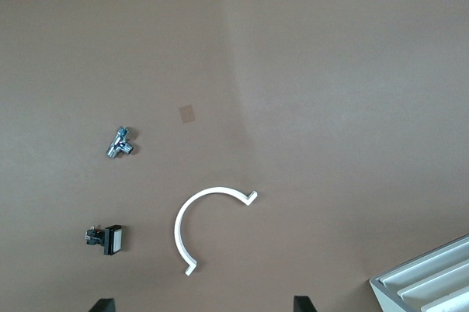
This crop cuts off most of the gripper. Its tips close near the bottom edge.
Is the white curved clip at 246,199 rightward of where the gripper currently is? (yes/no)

yes

